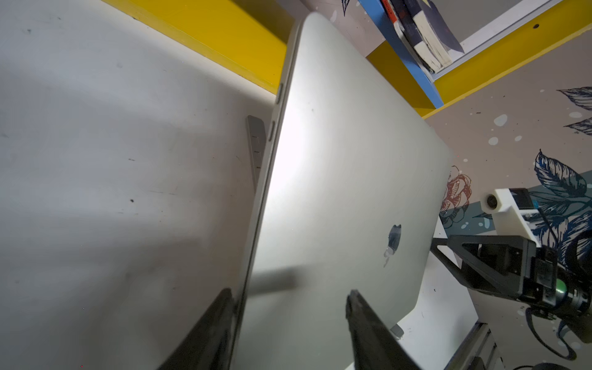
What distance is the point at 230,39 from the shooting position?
0.791 feet

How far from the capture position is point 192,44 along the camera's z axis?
0.206 metres

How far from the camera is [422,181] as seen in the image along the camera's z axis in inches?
8.21

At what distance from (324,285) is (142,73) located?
20.1 cm

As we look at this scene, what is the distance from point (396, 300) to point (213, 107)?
27.3cm

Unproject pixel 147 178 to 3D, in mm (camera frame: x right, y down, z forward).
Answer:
(-98, -2, 142)

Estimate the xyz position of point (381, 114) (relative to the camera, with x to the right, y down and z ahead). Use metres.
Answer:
(0.057, -0.040, 0.133)

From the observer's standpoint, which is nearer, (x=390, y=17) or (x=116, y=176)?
(x=116, y=176)

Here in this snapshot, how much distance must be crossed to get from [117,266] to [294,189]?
0.108m

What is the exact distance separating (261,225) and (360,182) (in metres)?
0.073

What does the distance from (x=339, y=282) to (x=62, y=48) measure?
232mm

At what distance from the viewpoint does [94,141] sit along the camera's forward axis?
129mm

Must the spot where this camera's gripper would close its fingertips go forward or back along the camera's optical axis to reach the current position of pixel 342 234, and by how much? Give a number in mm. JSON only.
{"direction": "forward", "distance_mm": 34}

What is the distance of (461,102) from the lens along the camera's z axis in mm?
714

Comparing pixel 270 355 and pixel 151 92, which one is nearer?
pixel 270 355

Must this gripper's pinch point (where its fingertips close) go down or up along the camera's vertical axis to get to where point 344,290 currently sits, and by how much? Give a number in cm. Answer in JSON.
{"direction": "down", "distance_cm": 2.1}

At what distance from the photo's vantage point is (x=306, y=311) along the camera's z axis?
11.9 centimetres

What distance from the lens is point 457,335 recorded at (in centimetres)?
40.7

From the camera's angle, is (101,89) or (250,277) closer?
(250,277)

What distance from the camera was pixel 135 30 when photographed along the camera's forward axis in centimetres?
17.6

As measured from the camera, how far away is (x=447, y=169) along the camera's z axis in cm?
26.3

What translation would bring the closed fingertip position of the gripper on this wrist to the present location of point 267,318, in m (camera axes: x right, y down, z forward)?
(-0.012, 0.012, 0.005)

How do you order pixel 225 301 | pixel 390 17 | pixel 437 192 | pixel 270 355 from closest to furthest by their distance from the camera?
1. pixel 225 301
2. pixel 270 355
3. pixel 390 17
4. pixel 437 192

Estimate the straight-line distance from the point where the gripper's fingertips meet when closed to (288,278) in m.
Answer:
0.011

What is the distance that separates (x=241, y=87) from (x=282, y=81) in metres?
0.172

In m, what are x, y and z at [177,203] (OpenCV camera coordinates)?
(-0.082, 0.015, 0.148)

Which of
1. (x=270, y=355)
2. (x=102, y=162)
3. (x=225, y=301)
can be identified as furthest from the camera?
(x=102, y=162)
